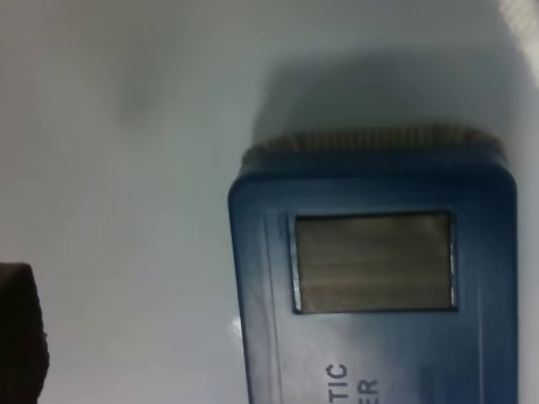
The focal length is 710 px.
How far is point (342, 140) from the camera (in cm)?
15.8
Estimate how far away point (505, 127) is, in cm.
15.6
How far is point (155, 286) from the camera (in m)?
0.171
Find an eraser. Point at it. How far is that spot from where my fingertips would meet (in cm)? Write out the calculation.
Where the fingertips would meet: pixel (336, 325), depth ≈ 12.0 cm
Eraser: pixel (376, 276), depth ≈ 14.0 cm
Ahead = object depth - fingertip depth = 14.0 - 12.0 = 2.0 cm
Right of the fingertips ≈ 0.8 cm
Down from the fingertips ≈ -0.5 cm
Straight-line distance = √(ahead² + right² + down²) = √(2.0² + 0.8² + (-0.5)²) = 2.2 cm
